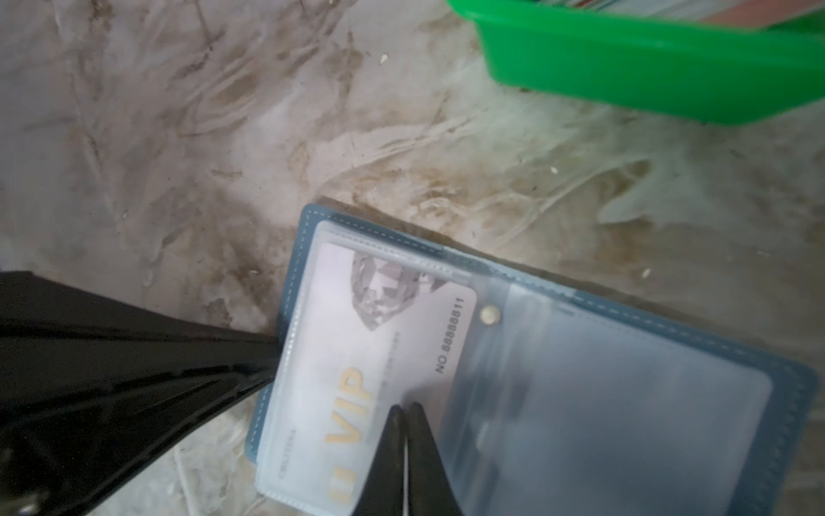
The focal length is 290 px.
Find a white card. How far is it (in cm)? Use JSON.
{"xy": [382, 317], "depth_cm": 9.6}
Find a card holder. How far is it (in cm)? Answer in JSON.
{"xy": [597, 409], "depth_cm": 8.7}
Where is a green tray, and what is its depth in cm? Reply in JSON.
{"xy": [746, 83], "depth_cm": 6.3}
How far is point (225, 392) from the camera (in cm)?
9.7
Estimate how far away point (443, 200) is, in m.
0.11
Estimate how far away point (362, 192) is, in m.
0.12
